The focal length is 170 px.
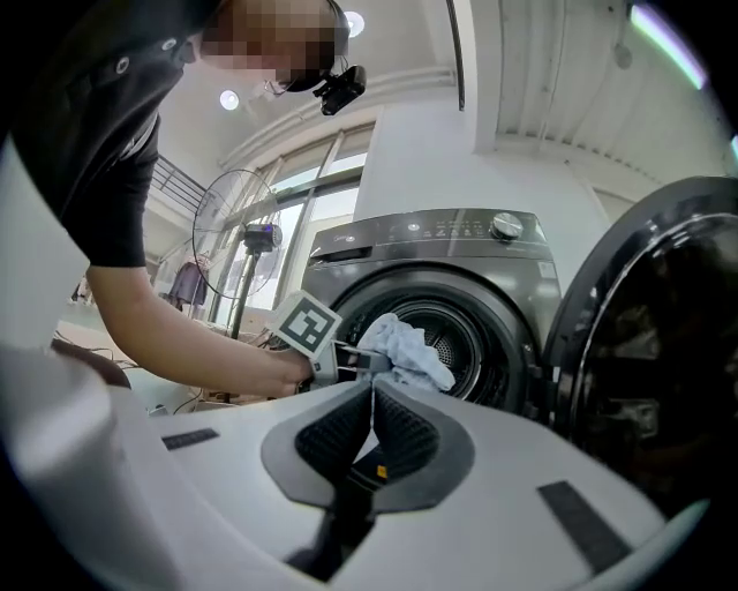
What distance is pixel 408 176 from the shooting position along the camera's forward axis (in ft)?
4.69

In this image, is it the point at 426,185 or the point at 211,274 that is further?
the point at 211,274

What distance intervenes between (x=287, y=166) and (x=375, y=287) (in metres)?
4.19

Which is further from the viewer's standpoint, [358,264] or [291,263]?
[291,263]

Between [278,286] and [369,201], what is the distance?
1.37 meters

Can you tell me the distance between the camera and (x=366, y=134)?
2.48m

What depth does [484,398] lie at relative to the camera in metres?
0.56

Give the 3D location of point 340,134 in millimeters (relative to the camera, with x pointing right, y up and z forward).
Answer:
(-628, 3172, 2692)

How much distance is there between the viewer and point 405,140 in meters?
1.63

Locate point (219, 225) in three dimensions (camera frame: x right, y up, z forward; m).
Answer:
(-3.266, 1.490, 2.876)

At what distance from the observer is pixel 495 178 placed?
1.15 m

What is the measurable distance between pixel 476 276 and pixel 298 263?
2002 millimetres

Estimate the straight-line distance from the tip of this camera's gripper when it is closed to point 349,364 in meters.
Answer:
0.14

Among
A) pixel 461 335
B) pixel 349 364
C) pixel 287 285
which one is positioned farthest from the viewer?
pixel 287 285

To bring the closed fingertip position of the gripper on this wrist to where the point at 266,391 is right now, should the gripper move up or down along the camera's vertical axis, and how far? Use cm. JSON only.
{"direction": "down", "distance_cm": 7.4}

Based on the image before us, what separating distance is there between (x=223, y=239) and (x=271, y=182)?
1.54 meters

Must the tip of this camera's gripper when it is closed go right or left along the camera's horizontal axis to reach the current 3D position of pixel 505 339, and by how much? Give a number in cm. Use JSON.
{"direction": "right", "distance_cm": 24.9}

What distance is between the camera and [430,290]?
1.118ft

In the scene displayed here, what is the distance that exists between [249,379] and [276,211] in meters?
3.08

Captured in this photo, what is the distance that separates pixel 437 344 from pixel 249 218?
11.993ft

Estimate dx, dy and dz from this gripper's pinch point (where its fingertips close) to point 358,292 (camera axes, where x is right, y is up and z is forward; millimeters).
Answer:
(-25, 59, 275)

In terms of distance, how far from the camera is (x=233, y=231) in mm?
2783

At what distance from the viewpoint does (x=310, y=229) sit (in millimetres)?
2085

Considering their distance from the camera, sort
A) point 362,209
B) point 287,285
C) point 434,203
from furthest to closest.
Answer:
1. point 287,285
2. point 362,209
3. point 434,203

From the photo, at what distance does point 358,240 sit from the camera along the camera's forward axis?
0.41m

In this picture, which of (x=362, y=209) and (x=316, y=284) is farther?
(x=362, y=209)

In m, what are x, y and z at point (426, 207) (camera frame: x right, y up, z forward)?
(0.425, 0.702, 1.271)
